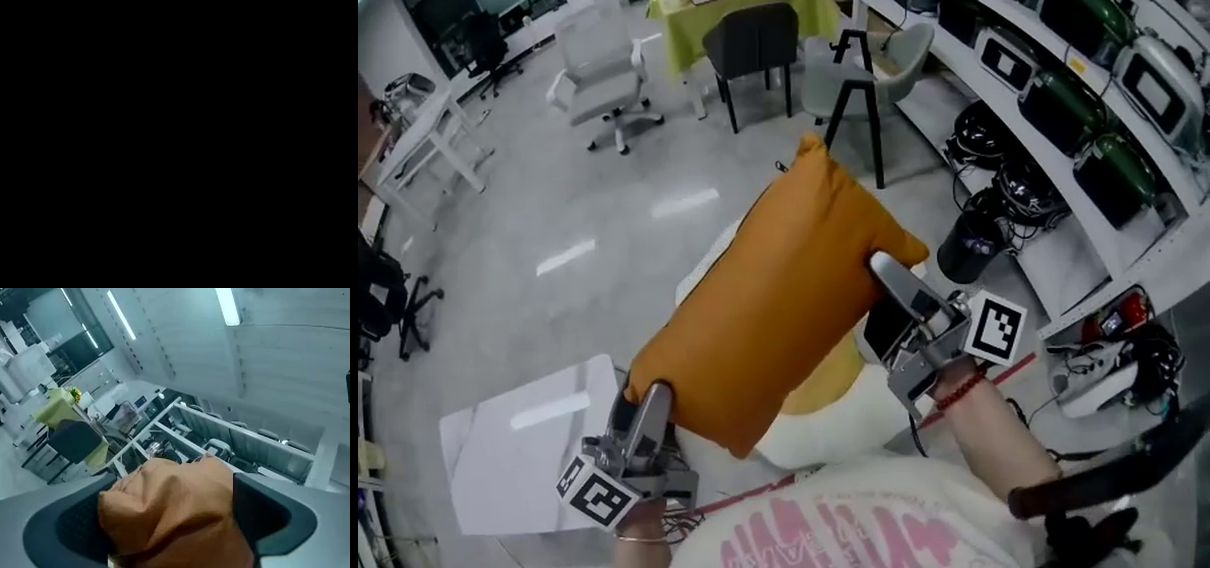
**Question:** Of the surface at 155,294 and the surface at 279,349, which has the smaller depth?
[A] the surface at 155,294
[B] the surface at 279,349
**Answer:** [B]

**Question:** Of the surface at 196,354 and the surface at 269,345, which has the smaller depth?
[A] the surface at 269,345
[B] the surface at 196,354
**Answer:** [A]

**Question:** Of the surface at 183,447 and the surface at 142,304, which has the smaller depth?
[A] the surface at 183,447
[B] the surface at 142,304
**Answer:** [A]

**Question:** Let me know the depth of the surface at 34,378.
[A] 1.29 m
[B] 2.17 m
**Answer:** [A]

